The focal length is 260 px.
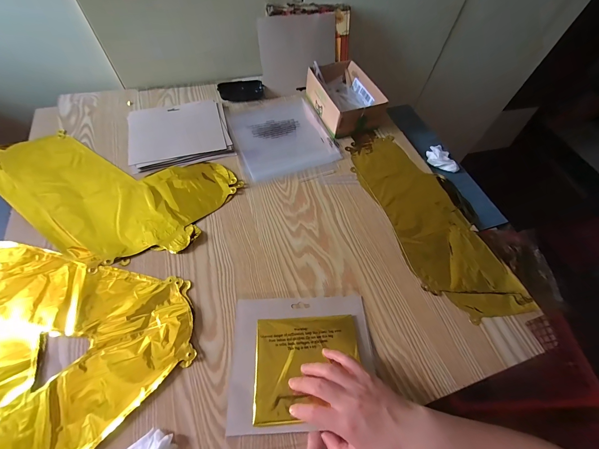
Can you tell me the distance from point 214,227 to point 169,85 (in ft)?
1.569

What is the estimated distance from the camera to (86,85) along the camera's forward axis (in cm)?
89.8

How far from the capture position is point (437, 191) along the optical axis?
0.549m

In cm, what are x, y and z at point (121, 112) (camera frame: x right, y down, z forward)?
(-42.2, -26.5, 61.7)

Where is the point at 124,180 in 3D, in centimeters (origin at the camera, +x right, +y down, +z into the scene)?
(-34.7, -8.8, 51.6)

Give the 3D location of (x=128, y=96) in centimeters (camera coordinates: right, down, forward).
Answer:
(-42.8, -32.1, 65.3)

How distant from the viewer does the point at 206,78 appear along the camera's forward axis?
713 millimetres

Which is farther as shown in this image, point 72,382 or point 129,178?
point 129,178

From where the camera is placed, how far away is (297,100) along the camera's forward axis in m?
0.686

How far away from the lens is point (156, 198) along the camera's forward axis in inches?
19.45

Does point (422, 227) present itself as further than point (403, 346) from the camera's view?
Yes

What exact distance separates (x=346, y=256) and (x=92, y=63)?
1.071 meters

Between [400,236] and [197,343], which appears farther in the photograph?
[400,236]

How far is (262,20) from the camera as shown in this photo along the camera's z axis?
1.970 ft

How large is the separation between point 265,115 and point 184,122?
18.9 cm

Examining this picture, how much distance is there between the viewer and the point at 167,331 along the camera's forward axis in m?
0.370

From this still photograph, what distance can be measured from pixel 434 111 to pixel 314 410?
152.1 centimetres

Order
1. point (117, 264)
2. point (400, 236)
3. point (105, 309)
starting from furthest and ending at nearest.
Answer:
point (400, 236) → point (117, 264) → point (105, 309)

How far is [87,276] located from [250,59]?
0.628 m

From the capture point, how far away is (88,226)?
0.453 m

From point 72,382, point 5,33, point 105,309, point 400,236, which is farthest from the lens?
point 5,33

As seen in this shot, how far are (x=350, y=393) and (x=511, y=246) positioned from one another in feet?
2.655

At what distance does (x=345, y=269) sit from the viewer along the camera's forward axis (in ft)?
1.448
